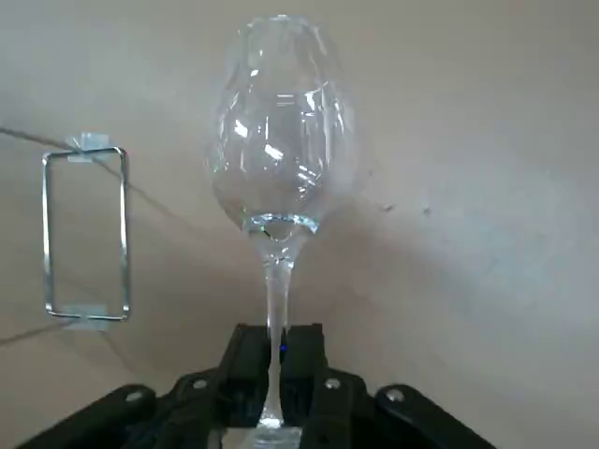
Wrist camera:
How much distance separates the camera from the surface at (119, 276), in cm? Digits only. 41.4
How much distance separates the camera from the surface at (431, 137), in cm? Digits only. 31.8
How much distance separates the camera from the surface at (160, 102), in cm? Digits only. 39.5
